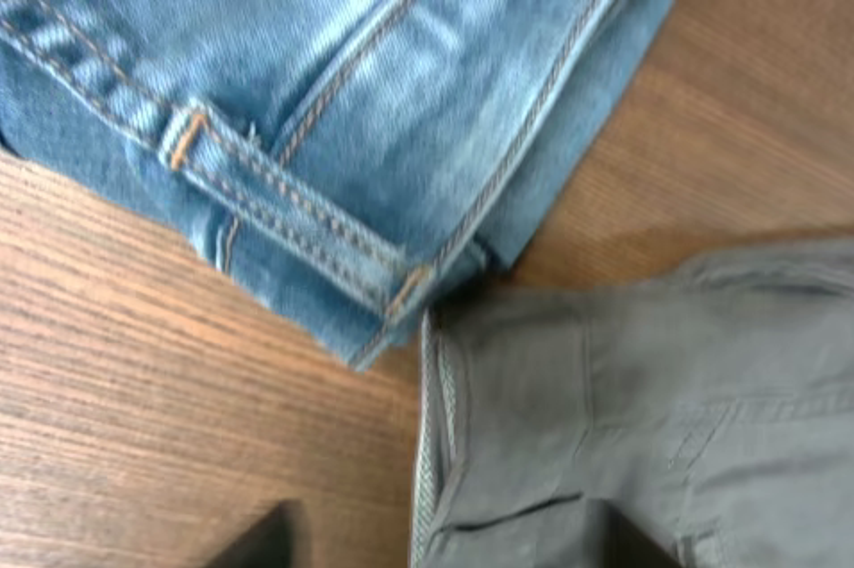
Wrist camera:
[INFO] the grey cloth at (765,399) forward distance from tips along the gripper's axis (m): 0.12
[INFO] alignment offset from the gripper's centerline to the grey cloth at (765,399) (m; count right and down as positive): (0.12, 0.05)
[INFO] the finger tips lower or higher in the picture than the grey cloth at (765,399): lower
